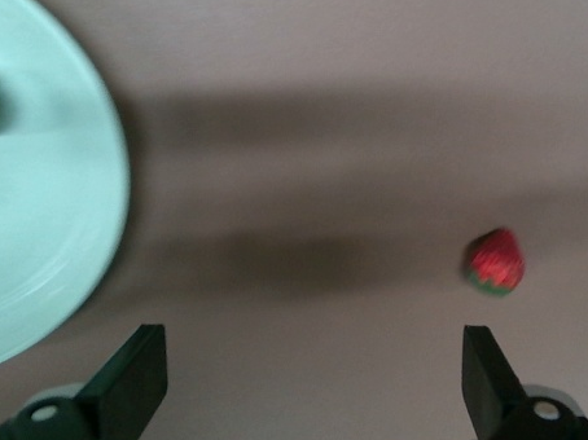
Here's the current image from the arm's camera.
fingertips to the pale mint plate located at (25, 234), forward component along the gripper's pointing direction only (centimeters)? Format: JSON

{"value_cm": 7.3}

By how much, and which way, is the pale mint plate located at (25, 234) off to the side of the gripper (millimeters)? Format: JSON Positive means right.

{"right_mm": -143}

